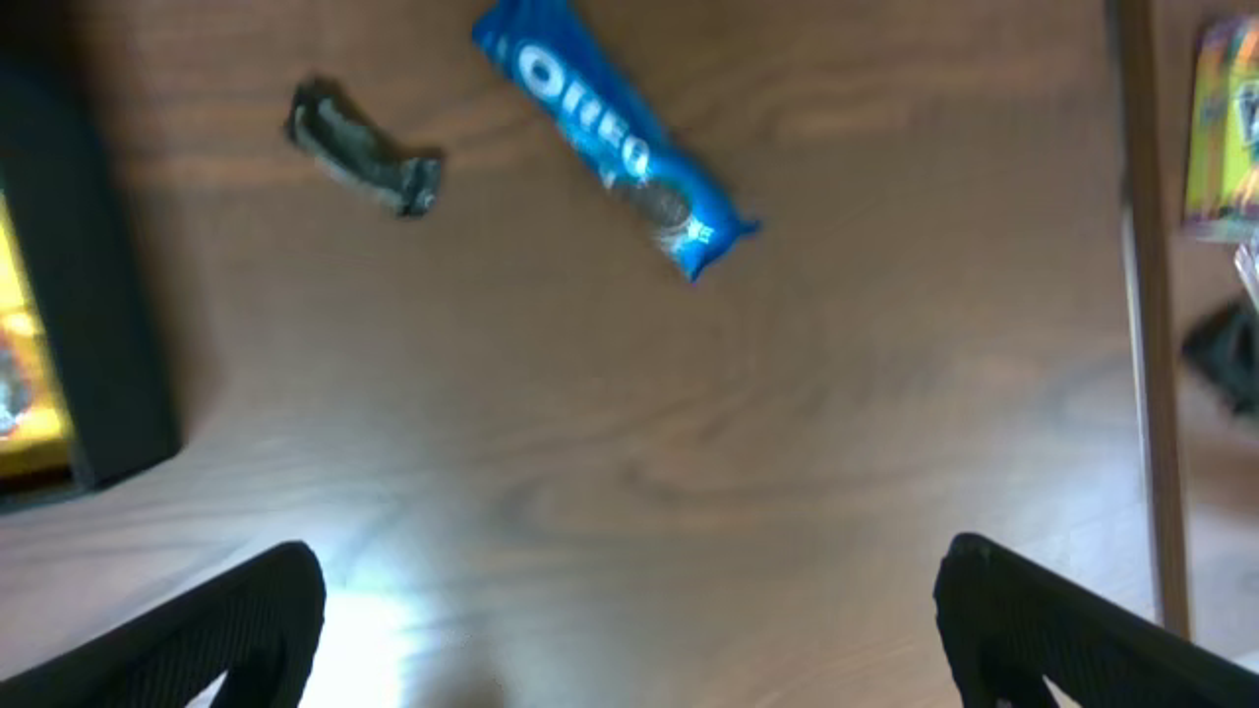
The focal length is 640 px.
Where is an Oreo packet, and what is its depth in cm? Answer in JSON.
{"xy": [532, 36], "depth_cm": 32.1}
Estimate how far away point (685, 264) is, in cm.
36.3
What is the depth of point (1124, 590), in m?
0.486
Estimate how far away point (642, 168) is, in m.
0.336
